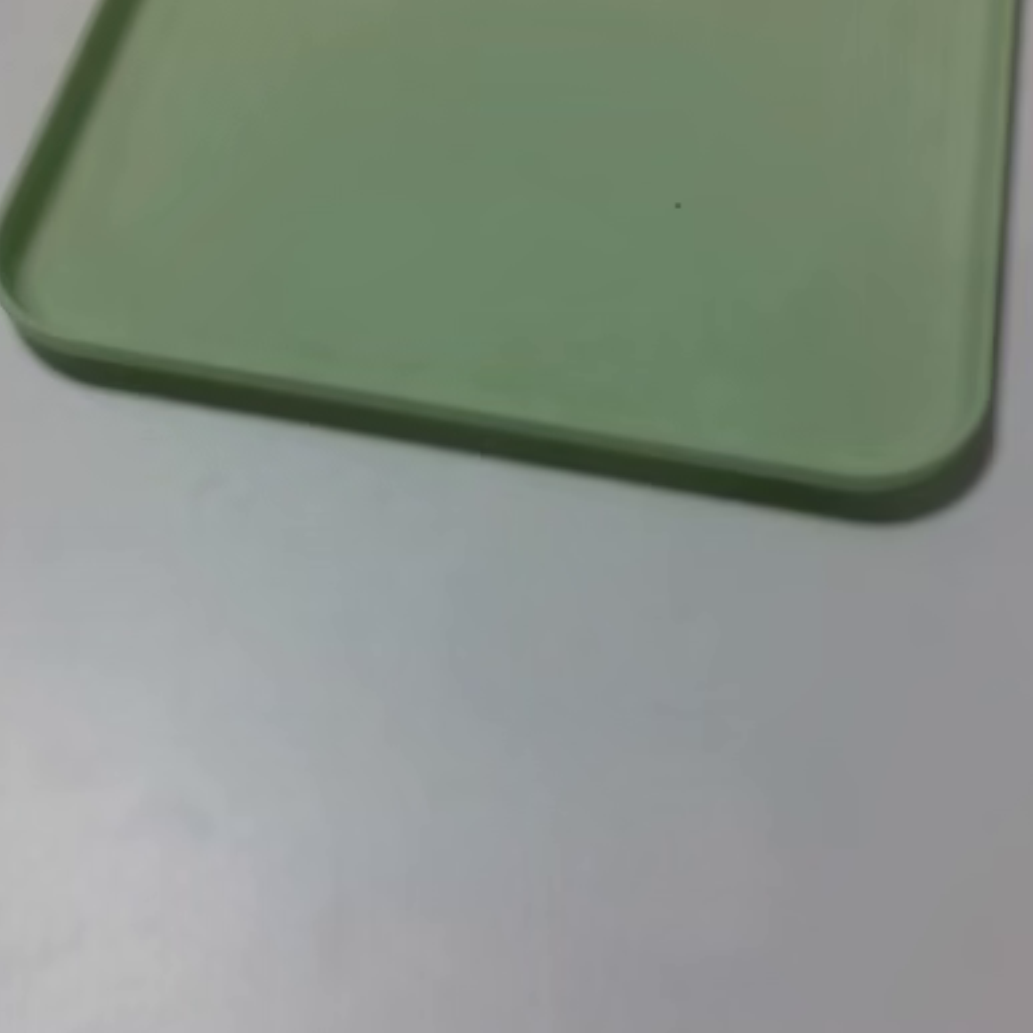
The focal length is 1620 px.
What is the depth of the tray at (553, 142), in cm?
44.4
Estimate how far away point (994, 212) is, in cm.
43.3
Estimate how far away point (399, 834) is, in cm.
35.0
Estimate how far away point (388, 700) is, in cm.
36.6
